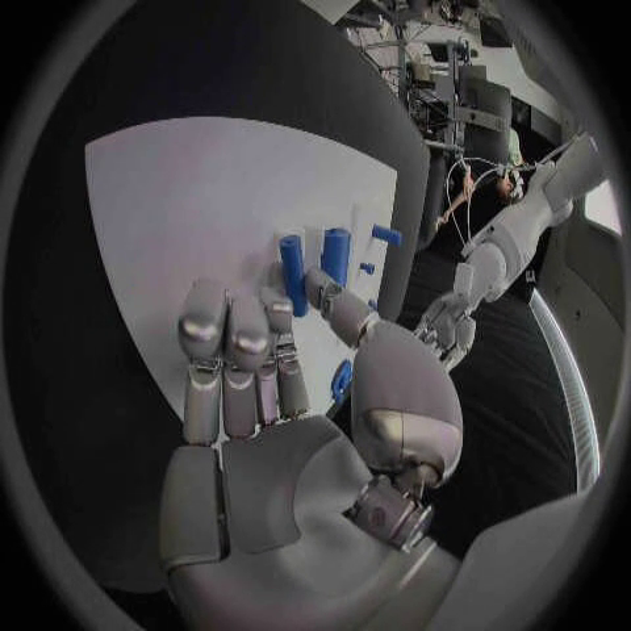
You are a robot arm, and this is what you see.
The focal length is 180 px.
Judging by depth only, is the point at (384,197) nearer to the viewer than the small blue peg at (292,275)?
no
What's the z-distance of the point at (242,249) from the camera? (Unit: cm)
11.5 cm
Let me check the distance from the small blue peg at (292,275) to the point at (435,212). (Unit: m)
1.651 m
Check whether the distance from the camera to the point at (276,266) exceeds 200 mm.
no
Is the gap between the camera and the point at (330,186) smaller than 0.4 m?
yes
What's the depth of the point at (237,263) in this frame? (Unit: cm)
11.6 cm
